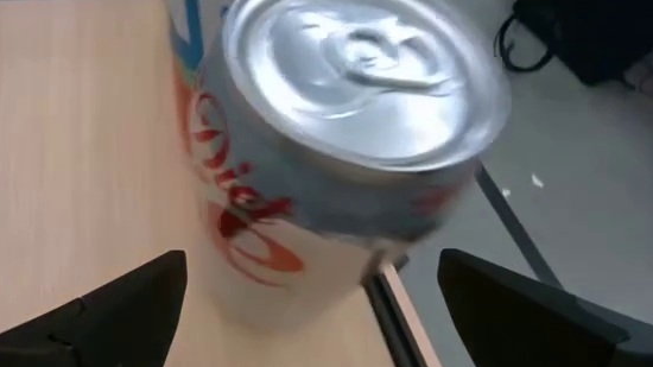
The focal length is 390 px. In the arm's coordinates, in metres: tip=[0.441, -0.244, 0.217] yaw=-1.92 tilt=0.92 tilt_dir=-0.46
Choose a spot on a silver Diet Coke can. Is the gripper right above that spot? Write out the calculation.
Silver Diet Coke can: pixel (348, 112)
Going straight down, the gripper lands at: (318, 263)
Offset right in the image ≈ -0.005 m (as if seen from straight overhead; perspective puts the point's pixel right of the landing spot)
Offset up in the image ≈ 0.012 m
Image right, in the arm's axes = (cos(yaw), sin(yaw)) = (cos(-1.92), sin(-1.92)) = (-0.342, -0.940)
Image up, in the arm's axes = (-sin(yaw), cos(yaw)) = (0.940, -0.342)
Move = offset right · image right + offset up · image up = -0.005 · (-0.342, -0.940) + 0.012 · (0.940, -0.342) = (0.013, 0.001) m
New position = tip + move = (0.441, -0.244) + (0.013, 0.001) = (0.454, -0.243) m
Distance to move = √(0.013² + 0.001²) = 0.013 m
Lined up (within 0.02 m)? 0.013 < 0.02, so yes
